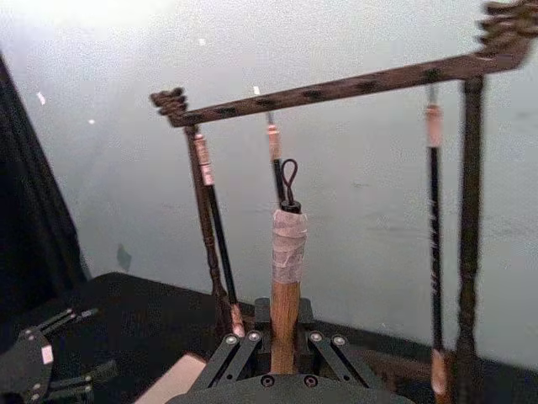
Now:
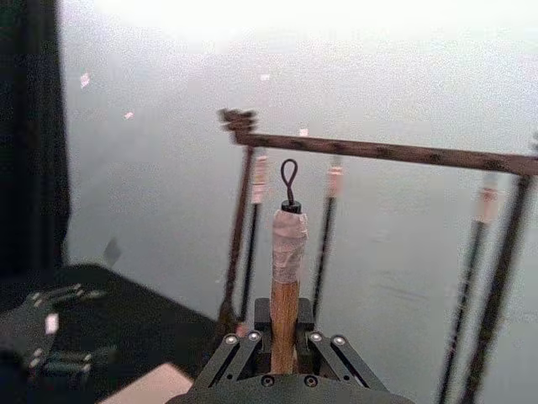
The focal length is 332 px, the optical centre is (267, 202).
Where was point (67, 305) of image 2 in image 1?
[64, 331]
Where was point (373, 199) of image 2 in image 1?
[344, 141]
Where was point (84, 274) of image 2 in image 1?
[103, 286]
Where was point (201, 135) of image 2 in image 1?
[162, 122]
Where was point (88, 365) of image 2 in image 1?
[89, 386]
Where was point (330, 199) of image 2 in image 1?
[275, 161]
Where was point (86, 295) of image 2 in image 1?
[78, 317]
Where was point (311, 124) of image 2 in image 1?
[259, 78]
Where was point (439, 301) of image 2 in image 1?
hidden
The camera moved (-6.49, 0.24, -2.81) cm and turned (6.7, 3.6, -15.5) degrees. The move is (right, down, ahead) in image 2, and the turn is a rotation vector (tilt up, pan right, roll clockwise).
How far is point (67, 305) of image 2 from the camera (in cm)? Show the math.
Same point in image 1: (64, 331)
Lens distortion: small
Corrected for the turn = (64, 331) rotated by (-6.7, -3.6, 15.5) degrees = (-12, 316)
Parallax in x = -12 - 67 = -79 px
Pixels from centre = -12 - 267 = -279 px
Depth = (focal length * move right - pixels from centre * move ahead) / parallax = (332 * (-6.49) - (-279) * (-2.81)) / (-79) = (-2154.68 - 783.99) / (-79) = -2938.67 / (-79) = 37.2 cm
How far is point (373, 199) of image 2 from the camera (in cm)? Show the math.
Same point in image 1: (344, 141)
Lens distortion: small
Corrected for the turn = (344, 141) rotated by (-6.7, -3.6, 15.5) degrees = (330, 200)
Parallax in x = 330 - 373 = -43 px
Pixels from centre = 330 - 267 = 63 px
Depth = (focal length * move right - pixels from centre * move ahead) / parallax = (332 * (-6.49) - 63 * (-2.81)) / (-43) = (-2154.68 - (-177.03)) / (-43) = -1977.65 / (-43) = 46.0 cm
